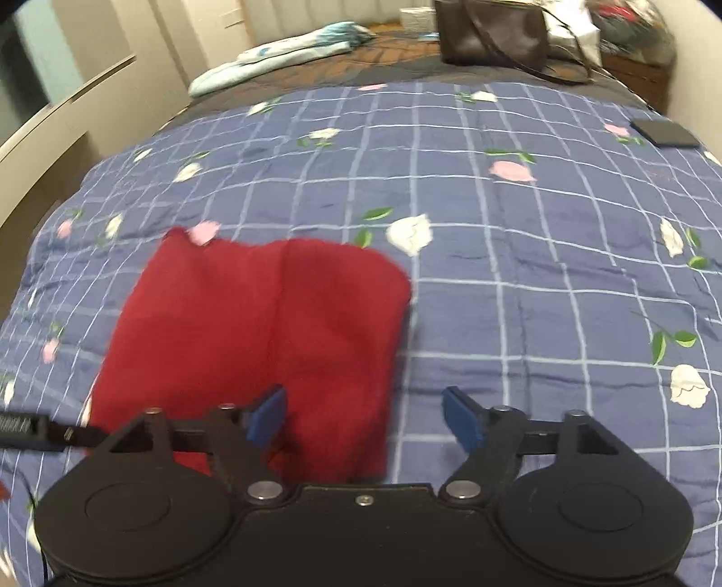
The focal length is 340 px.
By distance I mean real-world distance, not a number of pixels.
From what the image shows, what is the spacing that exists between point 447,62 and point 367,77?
225 mm

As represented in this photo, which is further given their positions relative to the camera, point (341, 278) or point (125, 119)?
point (125, 119)

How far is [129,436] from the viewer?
0.072 meters

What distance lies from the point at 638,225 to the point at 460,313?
0.235 m

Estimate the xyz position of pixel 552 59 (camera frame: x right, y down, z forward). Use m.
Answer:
(0.541, -0.725, 0.652)

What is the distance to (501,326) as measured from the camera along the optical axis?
24.3 centimetres

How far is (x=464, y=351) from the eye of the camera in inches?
9.30

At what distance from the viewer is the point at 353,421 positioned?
0.180 meters

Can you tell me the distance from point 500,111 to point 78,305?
0.707 meters

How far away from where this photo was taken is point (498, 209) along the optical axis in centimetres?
30.5

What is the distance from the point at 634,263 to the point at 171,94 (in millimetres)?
2032

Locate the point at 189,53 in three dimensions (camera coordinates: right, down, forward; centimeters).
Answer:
(-103.3, -151.5, 134.1)

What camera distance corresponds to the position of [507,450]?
0.226ft

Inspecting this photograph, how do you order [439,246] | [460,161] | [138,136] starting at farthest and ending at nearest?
[138,136] > [460,161] > [439,246]

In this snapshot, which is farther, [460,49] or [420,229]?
[460,49]

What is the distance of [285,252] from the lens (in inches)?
9.71

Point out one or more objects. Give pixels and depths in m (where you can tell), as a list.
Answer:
- bed (519, 279): 0.263 m
- folded red garment (270, 343)
- dark handbag (492, 34): 0.578 m

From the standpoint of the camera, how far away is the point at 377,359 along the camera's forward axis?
0.199m
